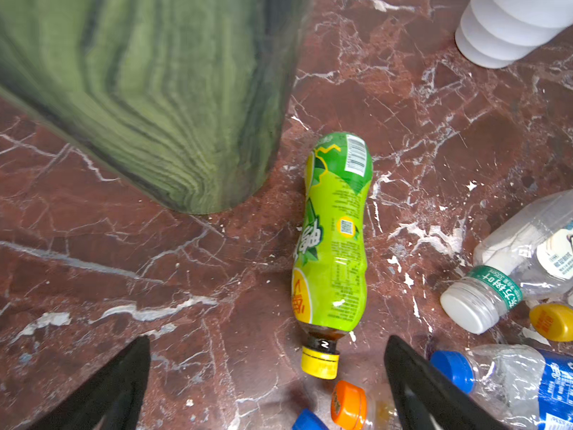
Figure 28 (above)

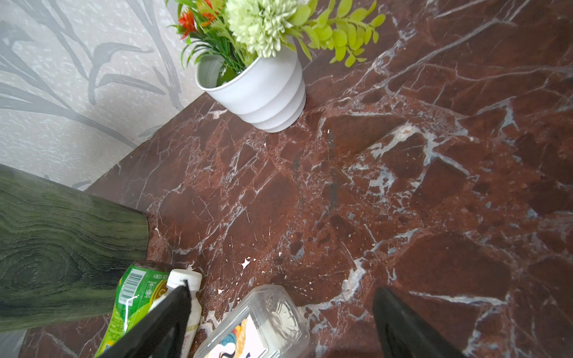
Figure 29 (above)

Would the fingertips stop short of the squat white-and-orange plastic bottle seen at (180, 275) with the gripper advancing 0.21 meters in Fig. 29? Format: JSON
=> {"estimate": false}
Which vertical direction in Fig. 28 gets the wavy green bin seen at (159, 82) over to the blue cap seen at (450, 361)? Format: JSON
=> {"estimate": "down"}
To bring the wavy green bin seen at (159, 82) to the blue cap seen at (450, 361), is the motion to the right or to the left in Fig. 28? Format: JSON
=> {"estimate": "right"}
